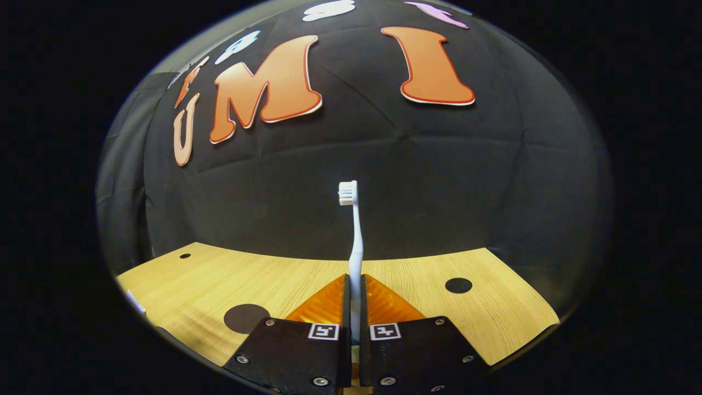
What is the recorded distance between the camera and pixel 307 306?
3.41 inches

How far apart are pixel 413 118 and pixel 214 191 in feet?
1.83

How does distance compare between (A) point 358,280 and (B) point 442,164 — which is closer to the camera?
(A) point 358,280

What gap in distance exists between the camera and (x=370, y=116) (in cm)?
28.6

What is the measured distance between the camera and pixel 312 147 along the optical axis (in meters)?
0.32

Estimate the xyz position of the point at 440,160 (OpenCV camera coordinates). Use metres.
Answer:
(0.167, -0.089, 0.294)

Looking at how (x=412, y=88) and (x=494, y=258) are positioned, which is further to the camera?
(x=494, y=258)

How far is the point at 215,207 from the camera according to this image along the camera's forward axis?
16.73 inches

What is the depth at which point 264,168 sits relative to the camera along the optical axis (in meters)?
0.35

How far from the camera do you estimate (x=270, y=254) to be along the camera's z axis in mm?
450

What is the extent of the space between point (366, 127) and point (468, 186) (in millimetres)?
243

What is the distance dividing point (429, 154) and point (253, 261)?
52.5cm

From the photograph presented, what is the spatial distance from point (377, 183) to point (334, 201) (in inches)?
3.76

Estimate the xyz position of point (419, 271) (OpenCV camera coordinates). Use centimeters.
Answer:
(14.4, 16.6, 32.7)

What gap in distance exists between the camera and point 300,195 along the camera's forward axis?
1.195 feet

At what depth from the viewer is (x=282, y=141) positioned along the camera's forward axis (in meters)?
0.33

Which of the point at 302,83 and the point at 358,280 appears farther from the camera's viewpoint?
the point at 302,83

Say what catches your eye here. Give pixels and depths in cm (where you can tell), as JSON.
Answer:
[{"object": "toothbrush", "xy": [355, 241]}, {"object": "counter", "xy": [493, 307]}, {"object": "coaster", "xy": [245, 317], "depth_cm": 19.1}]
